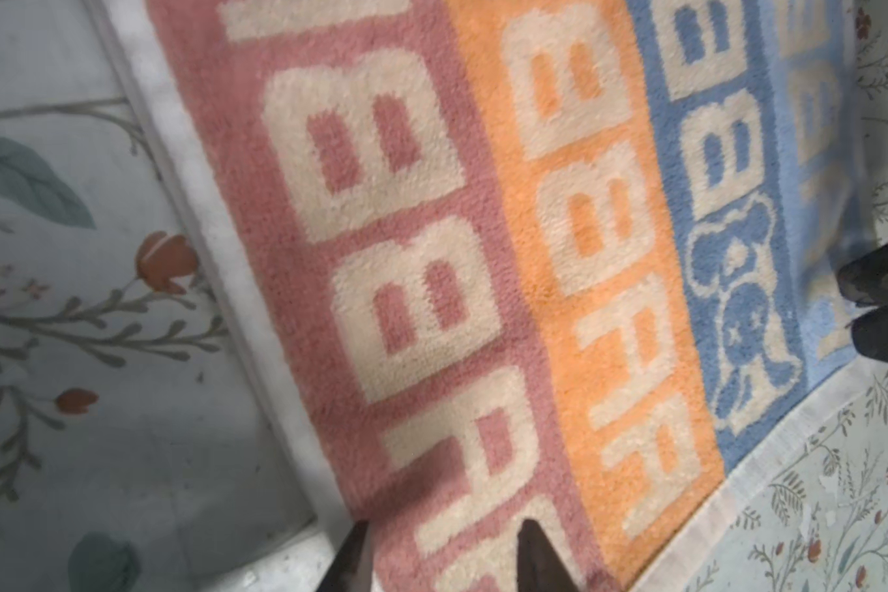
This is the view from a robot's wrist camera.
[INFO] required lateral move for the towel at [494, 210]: right
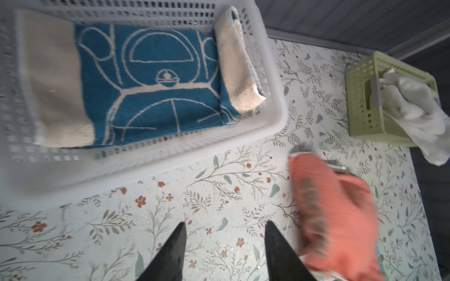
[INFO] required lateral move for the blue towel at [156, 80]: left
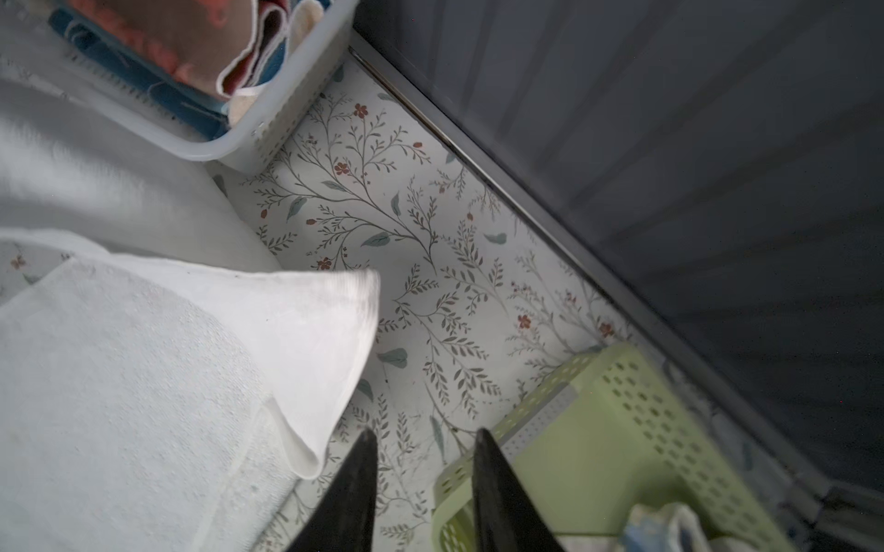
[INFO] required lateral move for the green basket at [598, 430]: right
